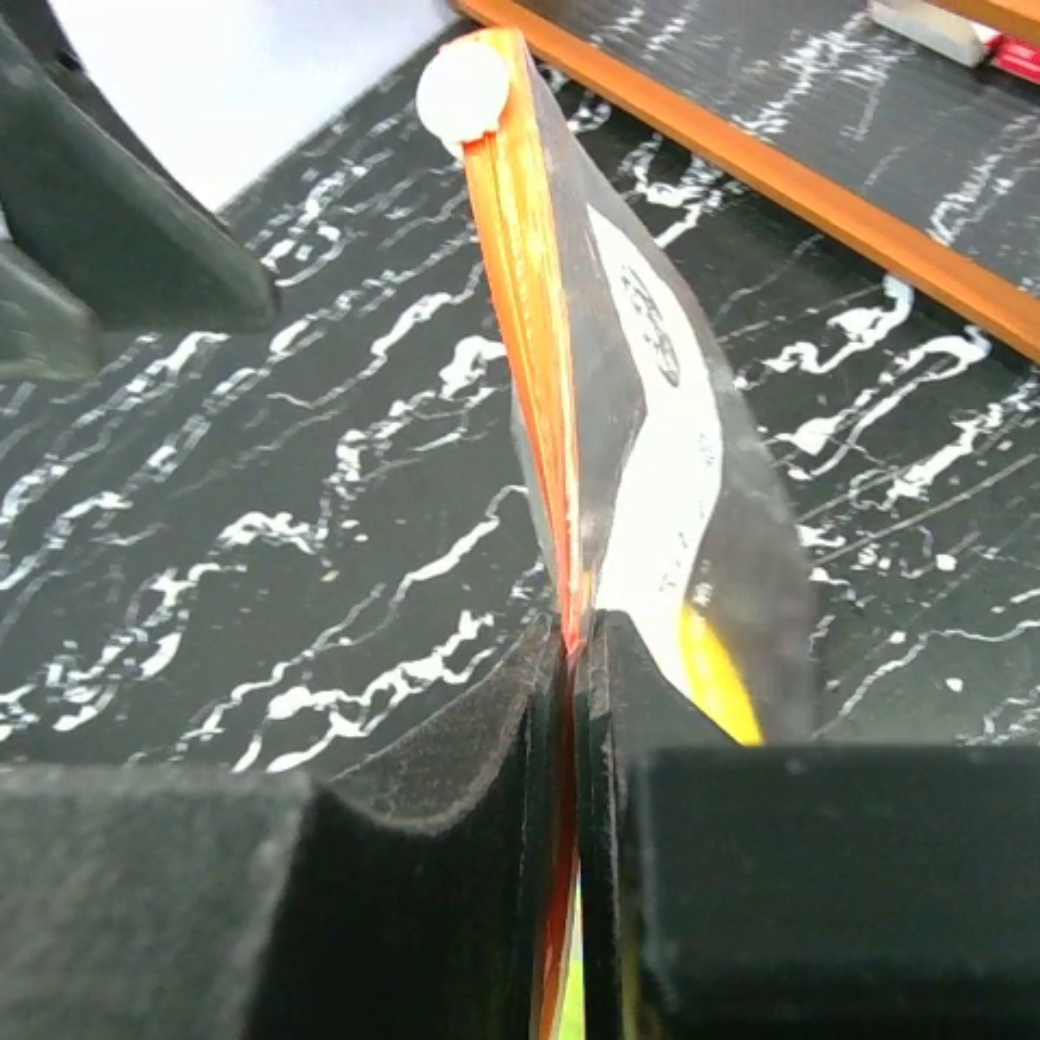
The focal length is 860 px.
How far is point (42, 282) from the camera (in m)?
0.15
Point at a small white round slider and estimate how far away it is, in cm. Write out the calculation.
Position in the image: (464, 85)
Opposite edges: (429, 129), (502, 56)
Size in the image = sqrt((502 - 429)**2 + (129 - 56)**2) = 103 px
True size ~ 1.6 cm
Distance from the camera = focal length * true size / size in the image = 860 * 1.6 / 103 = 13.4 cm
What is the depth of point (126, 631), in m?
0.45
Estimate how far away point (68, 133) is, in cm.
19.7
